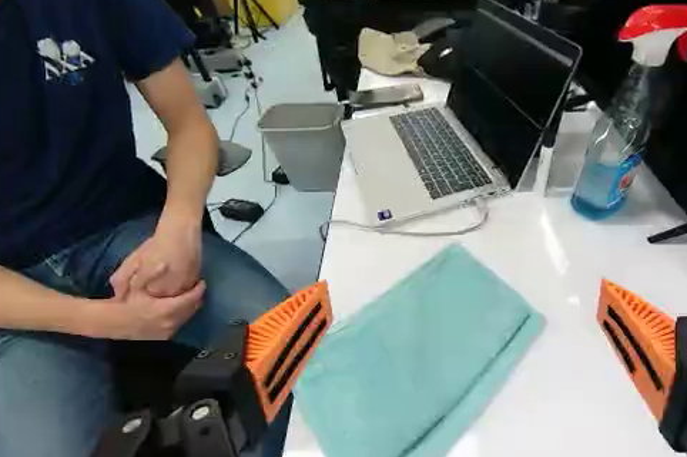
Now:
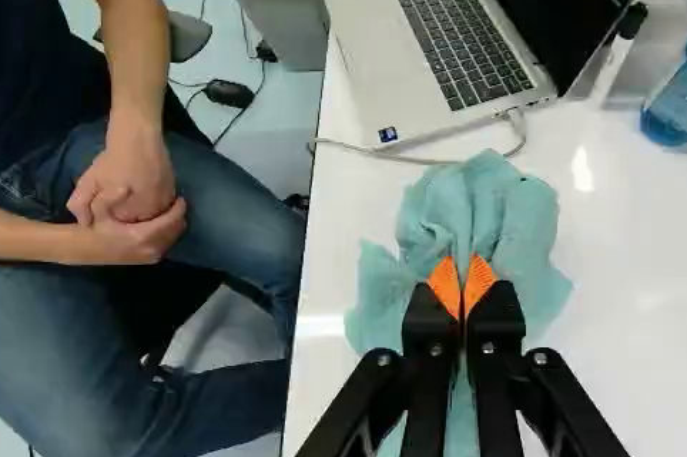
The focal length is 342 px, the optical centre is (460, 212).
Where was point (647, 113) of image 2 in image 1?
[573, 197]
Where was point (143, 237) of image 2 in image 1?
[164, 311]
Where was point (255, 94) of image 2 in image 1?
[265, 210]
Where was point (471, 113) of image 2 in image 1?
[446, 200]
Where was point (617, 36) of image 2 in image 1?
[543, 146]
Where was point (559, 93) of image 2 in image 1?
[511, 186]
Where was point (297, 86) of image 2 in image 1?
[304, 202]
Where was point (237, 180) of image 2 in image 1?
[251, 267]
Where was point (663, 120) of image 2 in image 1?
[586, 201]
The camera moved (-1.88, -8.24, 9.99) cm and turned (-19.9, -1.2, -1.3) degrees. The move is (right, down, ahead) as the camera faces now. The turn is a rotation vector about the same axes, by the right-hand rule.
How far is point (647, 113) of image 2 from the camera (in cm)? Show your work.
Match in image 1: (573, 197)
Lens distortion: small
Corrected for the turn = (573, 197) rotated by (19.9, 1.2, 1.3) degrees = (592, 73)
Disparity in x = 592 - 647 = -55 px
Pixels from centre = 592 - 460 = 132 px
Depth = (focal length * move right - pixels from centre * move ahead) / disparity = (342 * (-1.88) - 132 * 9.99) / (-55) = (-642.96 - 1318.68) / (-55) = -1961.64 / (-55) = 35.7 cm
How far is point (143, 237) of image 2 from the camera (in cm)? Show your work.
Match in image 1: (164, 311)
Lens distortion: small
Corrected for the turn = (164, 311) rotated by (19.9, 1.2, 1.3) degrees = (185, 183)
Disparity in y = 183 - 237 = -54 px
Pixels from centre = 183 - 212 = -29 px
Depth = (focal length * move down - pixels from centre * move ahead) / disparity = (342 * (-8.24) - (-29) * 9.99) / (-54) = (-2818.08 - (-289.71)) / (-54) = -2528.37 / (-54) = 46.8 cm
